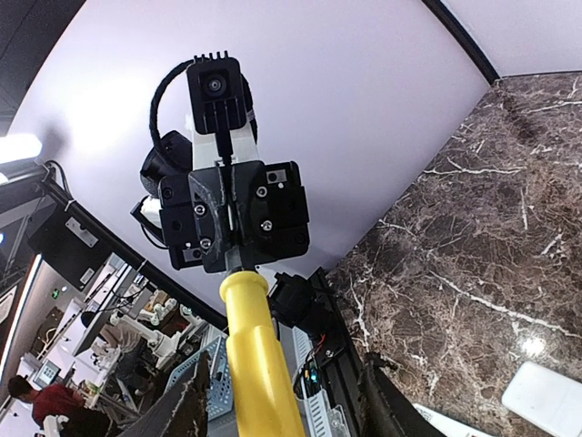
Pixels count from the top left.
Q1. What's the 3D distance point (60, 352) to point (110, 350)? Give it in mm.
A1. Approx. 617 mm.

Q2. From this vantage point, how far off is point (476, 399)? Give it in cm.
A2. Approx. 26.1 cm.

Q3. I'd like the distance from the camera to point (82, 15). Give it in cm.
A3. Approx. 55.2 cm.

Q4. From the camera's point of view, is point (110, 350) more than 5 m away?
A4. No.

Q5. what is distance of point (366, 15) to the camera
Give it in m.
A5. Approx. 0.629 m.

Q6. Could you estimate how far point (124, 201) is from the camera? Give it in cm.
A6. Approx. 70.0 cm.

